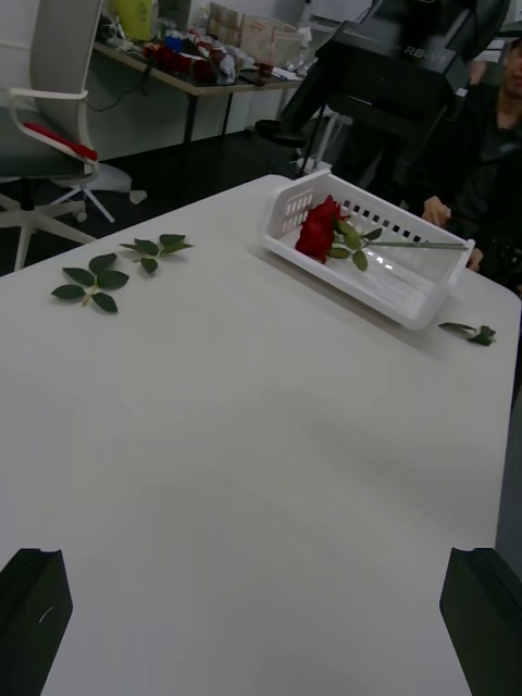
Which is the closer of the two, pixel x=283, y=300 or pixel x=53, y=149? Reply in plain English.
That's pixel x=283, y=300.

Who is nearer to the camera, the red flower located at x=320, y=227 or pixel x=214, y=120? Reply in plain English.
the red flower located at x=320, y=227

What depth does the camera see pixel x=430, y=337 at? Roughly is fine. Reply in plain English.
Close to 79 cm.

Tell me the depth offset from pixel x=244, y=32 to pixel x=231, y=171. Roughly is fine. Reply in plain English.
57 cm more distance.

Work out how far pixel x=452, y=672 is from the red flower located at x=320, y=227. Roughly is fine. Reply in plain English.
Best guess: 69 cm.

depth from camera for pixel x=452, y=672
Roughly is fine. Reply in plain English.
Somewhere near 38 cm.

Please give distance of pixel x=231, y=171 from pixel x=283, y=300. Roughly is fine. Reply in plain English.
I'd say 263 cm.

